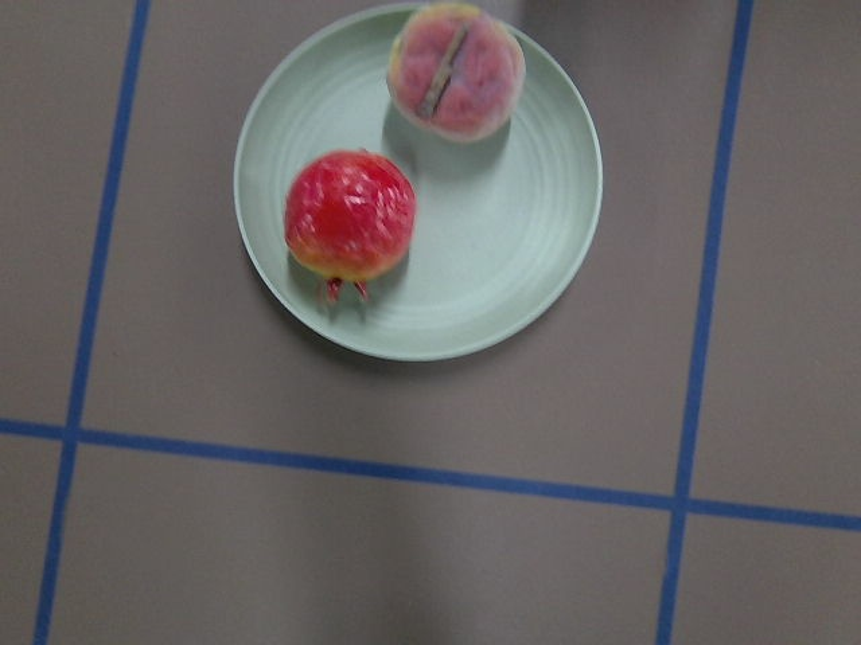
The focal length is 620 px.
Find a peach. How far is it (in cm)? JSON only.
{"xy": [455, 61], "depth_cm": 34.8}
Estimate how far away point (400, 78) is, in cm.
35.5
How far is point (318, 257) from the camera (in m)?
0.36
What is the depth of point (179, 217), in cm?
39.5
